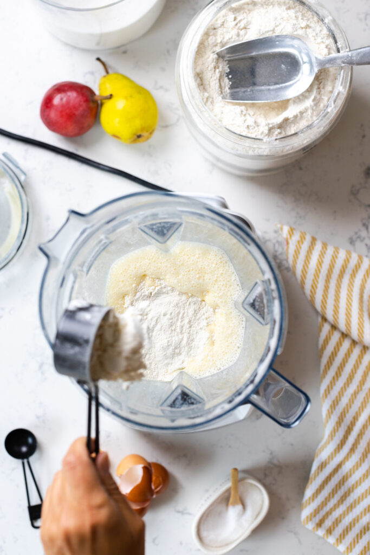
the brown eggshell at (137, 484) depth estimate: 79.7 cm
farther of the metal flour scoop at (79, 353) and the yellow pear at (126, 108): the yellow pear
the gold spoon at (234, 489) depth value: 84.0 cm
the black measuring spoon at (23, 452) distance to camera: 85.2 cm
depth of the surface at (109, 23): 80.7 cm
